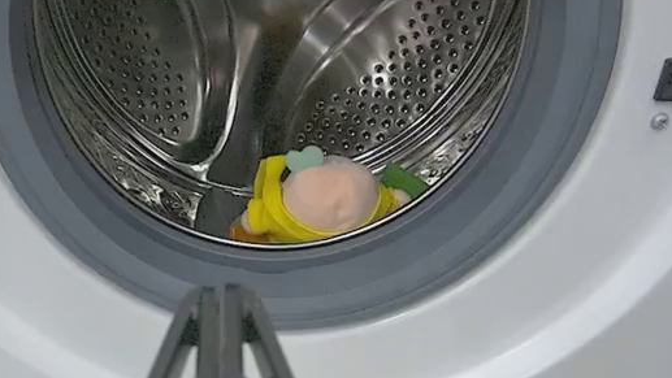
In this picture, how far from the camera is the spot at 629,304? 15.8 in.
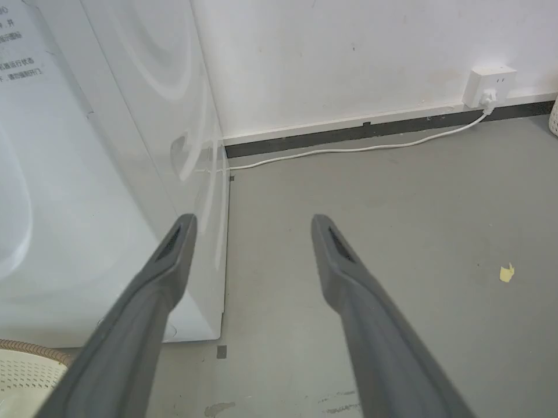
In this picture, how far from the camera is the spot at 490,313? 19.1 in.
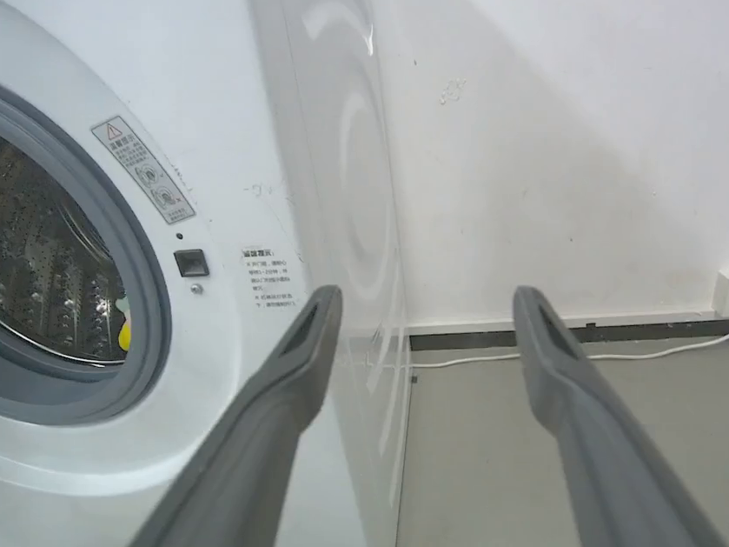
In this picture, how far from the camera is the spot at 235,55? 10.1 in.
